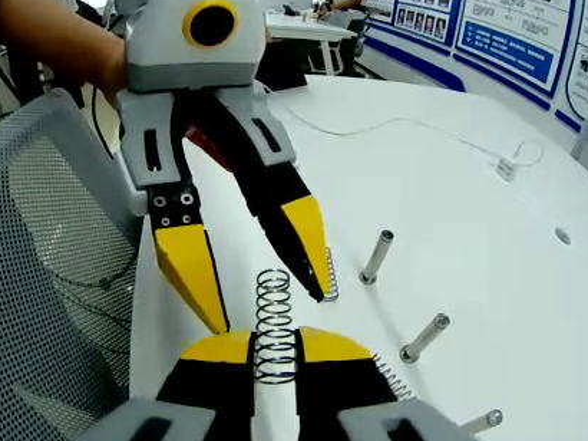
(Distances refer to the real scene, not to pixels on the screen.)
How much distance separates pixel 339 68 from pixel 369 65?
6.520 ft

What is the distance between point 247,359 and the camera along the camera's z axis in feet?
0.277

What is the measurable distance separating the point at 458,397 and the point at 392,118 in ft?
1.806

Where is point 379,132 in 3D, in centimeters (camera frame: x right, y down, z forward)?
(16.0, -15.9, 52.9)

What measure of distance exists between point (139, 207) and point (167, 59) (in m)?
0.074

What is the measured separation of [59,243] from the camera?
208 mm

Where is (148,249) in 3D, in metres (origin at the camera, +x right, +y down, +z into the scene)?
(-0.141, 0.031, 0.272)

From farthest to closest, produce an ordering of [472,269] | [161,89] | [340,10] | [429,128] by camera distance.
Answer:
[340,10] > [429,128] > [472,269] > [161,89]

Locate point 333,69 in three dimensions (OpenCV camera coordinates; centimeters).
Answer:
(35.0, -127.0, 233.7)

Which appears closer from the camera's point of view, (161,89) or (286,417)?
(161,89)

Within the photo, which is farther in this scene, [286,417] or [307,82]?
[307,82]

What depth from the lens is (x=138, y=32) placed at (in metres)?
0.110

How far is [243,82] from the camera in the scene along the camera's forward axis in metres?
0.162

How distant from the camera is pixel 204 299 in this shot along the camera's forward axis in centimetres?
11.8

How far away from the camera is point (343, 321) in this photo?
24.2 centimetres

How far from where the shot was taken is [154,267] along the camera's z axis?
25.7 centimetres

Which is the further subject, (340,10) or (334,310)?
(340,10)

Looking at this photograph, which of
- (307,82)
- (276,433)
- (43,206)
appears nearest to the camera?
(276,433)

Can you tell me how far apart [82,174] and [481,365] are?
1.365 ft

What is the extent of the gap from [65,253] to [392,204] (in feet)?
1.200

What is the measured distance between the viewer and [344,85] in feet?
2.428

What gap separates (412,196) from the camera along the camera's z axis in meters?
0.390

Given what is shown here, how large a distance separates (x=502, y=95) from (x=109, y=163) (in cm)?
272.0
